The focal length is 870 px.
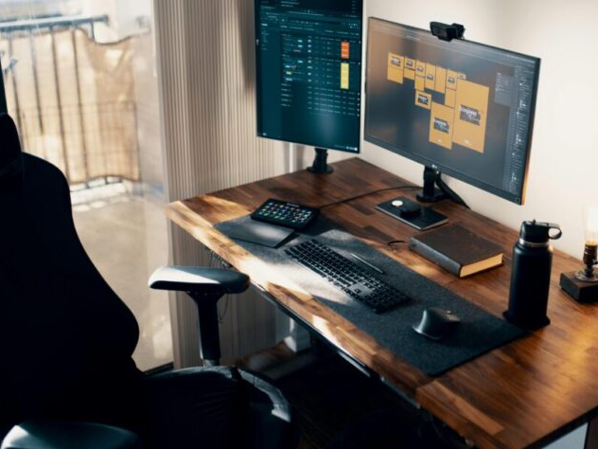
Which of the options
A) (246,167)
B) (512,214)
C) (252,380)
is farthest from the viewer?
(246,167)

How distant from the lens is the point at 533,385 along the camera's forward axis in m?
1.88

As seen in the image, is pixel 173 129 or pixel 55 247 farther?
pixel 173 129

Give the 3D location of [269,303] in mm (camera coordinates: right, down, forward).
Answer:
(-114, 304, 3370)

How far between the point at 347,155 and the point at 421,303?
1208 millimetres

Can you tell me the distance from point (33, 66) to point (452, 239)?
1.43 meters

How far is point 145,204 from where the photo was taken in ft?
10.4

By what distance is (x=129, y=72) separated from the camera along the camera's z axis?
2.97 meters

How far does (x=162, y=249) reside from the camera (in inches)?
128

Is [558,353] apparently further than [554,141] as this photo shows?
No

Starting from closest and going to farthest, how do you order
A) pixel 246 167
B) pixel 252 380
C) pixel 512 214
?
pixel 252 380 → pixel 512 214 → pixel 246 167

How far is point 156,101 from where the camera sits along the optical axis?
9.81ft

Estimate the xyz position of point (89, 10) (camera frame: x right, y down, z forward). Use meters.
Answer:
(-0.67, -0.69, 2.81)

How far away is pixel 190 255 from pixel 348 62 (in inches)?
35.5

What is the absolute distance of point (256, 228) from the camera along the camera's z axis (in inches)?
102

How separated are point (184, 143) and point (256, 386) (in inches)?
44.2

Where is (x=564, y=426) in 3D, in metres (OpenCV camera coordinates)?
(0.54, 0.41, 1.76)

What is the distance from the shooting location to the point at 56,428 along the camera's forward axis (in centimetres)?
166

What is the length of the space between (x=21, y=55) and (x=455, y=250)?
1474 mm

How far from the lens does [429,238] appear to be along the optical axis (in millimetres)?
2448

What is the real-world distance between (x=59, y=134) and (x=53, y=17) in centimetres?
39

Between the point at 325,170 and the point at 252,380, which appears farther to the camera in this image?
the point at 325,170

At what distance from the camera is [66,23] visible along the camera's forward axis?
279 centimetres
